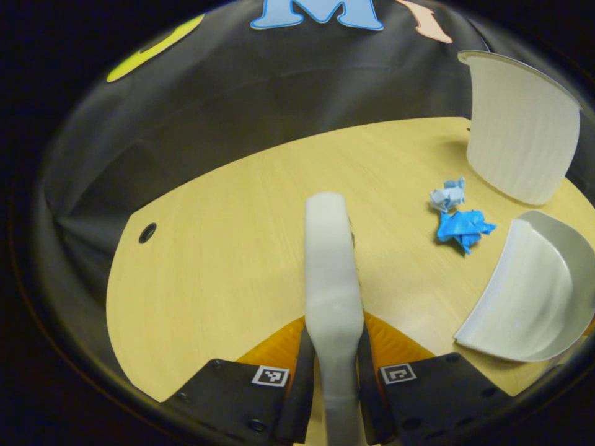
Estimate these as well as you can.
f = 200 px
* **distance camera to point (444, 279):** 13.6cm.
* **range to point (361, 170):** 26.8cm.
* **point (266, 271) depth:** 20.0cm.
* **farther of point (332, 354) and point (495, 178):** Point (495, 178).
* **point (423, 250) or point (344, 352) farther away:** Point (423, 250).
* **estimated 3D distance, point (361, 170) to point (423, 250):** 16.3cm.
